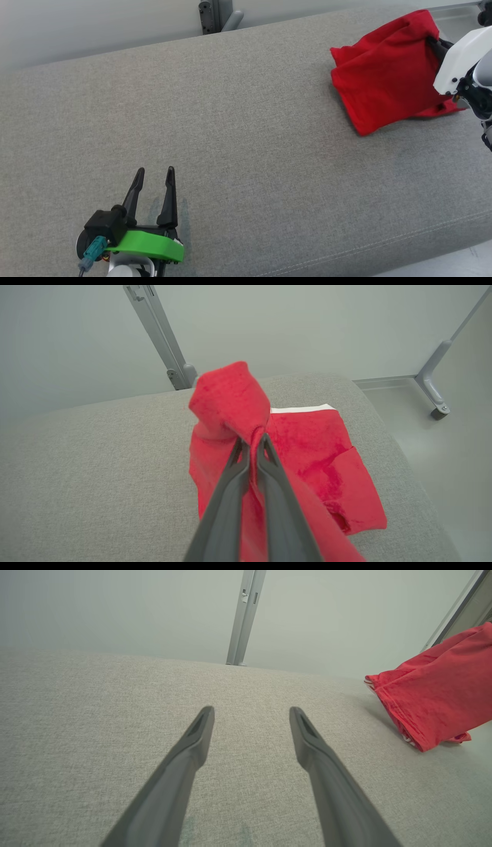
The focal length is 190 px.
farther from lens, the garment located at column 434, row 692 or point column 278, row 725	garment located at column 434, row 692
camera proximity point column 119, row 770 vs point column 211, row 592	point column 119, row 770
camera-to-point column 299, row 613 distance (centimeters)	66.6
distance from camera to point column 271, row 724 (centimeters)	26.4
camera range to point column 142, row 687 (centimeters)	26.2
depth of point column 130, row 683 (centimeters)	26.2
